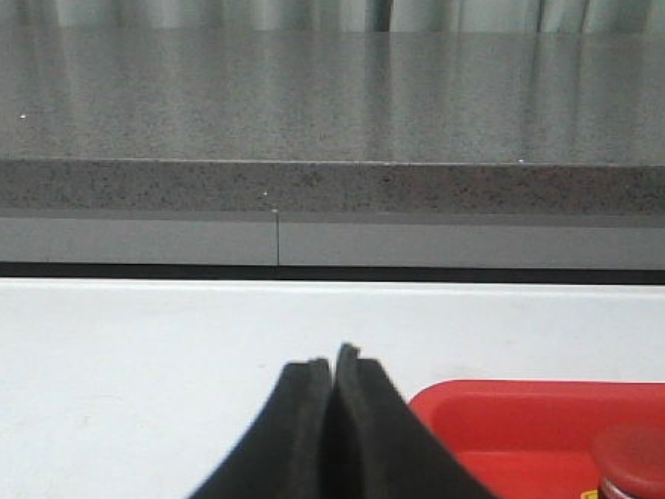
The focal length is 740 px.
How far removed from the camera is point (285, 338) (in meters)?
0.498

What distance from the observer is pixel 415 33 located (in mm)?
1059

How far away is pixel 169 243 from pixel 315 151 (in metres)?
0.134

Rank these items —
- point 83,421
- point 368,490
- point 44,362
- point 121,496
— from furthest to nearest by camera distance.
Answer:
1. point 44,362
2. point 83,421
3. point 121,496
4. point 368,490

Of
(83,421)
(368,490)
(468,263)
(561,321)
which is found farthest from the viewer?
(468,263)

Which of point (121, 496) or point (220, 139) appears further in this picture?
point (220, 139)

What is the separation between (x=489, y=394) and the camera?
0.391 meters

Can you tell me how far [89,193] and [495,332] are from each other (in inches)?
12.11

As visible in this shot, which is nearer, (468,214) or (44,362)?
(44,362)

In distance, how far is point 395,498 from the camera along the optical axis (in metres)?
0.078

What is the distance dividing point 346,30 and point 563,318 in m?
0.682

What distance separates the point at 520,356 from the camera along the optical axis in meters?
0.479

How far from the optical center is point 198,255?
57.6 cm

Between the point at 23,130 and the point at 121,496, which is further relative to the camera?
the point at 23,130

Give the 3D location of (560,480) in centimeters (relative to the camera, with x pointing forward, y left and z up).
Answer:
(37.5, -11.4, -11.5)

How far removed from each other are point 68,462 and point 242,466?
13.18 inches

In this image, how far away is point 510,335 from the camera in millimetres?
504

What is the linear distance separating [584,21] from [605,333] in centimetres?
70.9

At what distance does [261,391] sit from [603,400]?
0.634 feet

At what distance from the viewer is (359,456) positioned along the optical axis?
0.294 ft

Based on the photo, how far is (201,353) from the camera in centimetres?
48.0

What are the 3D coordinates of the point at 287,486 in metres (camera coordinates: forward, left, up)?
(0.081, 0.005, -0.026)

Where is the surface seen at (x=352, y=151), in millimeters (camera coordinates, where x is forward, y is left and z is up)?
(554, -15, 74)
